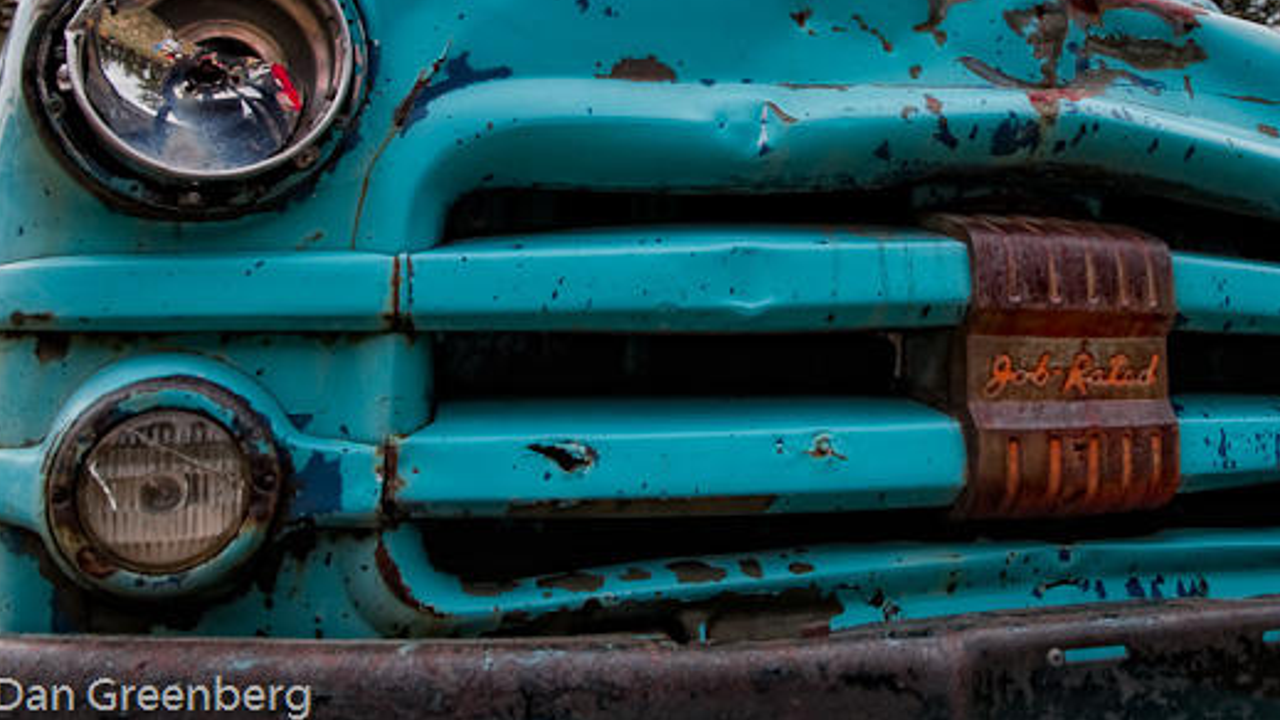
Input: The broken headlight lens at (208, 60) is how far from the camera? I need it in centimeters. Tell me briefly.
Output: Roughly 106.1cm.
